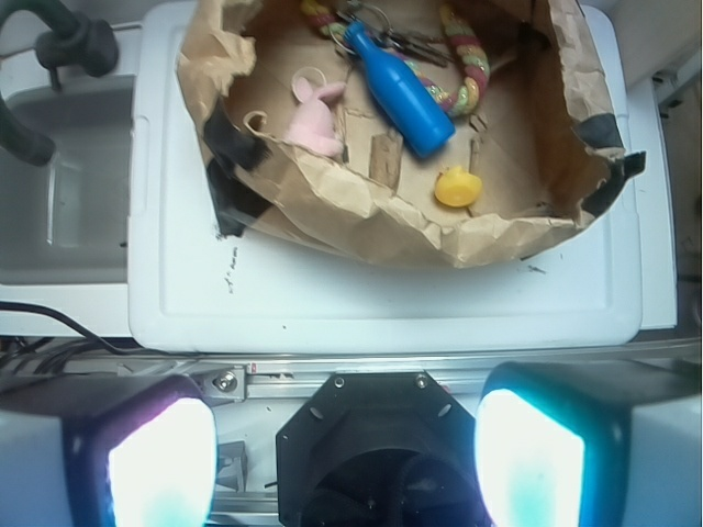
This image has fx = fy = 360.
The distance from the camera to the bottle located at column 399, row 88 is 25.8 cm.
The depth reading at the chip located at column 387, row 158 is 27.6 cm.
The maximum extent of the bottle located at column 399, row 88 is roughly 11.1 cm.
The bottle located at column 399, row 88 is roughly 3.2 cm across.
